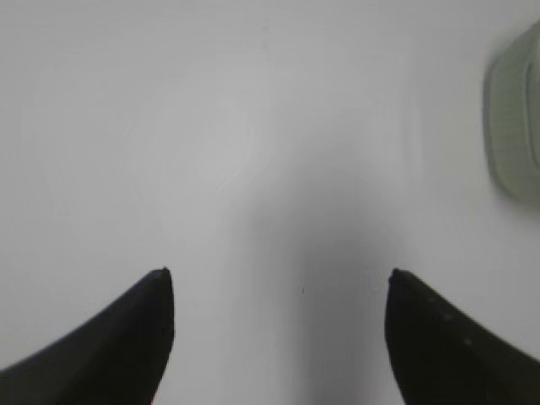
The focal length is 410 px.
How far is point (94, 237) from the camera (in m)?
0.353
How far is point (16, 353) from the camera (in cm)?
35.6
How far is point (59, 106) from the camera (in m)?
0.351
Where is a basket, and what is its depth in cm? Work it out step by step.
Position in the image: (513, 127)
Edges: (511, 41), (511, 198)
Span in pixels = 198 - 41 = 157 px
Actual span ≈ 12.9 cm
Depth = focal length × actual span / span in pixels = 410 × 12.9 / 157 = 33.7 cm
